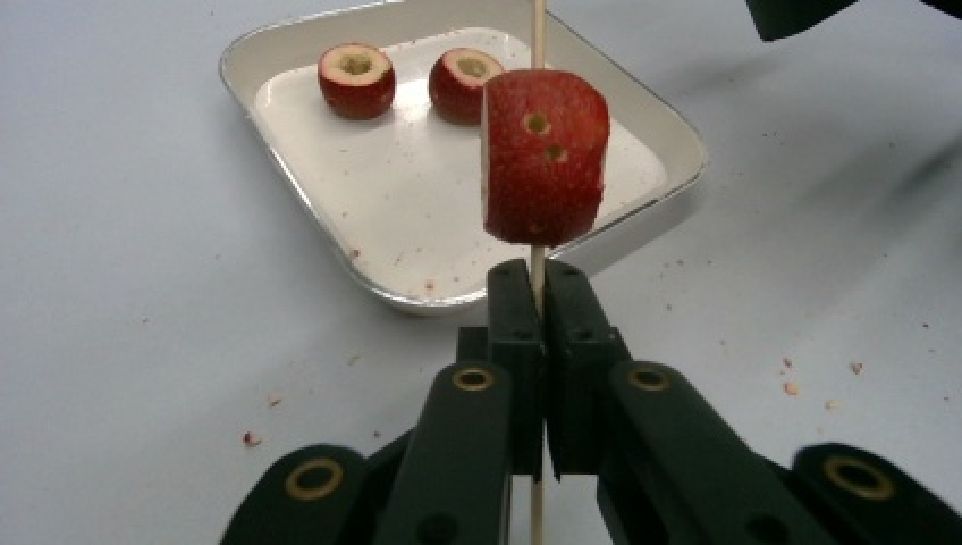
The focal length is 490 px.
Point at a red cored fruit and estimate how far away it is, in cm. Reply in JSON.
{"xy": [545, 123], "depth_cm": 6.7}
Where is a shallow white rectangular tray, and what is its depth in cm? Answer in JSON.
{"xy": [382, 175], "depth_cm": 17.9}
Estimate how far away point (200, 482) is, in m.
0.116
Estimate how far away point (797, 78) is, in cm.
27.4
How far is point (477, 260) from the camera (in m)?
0.163
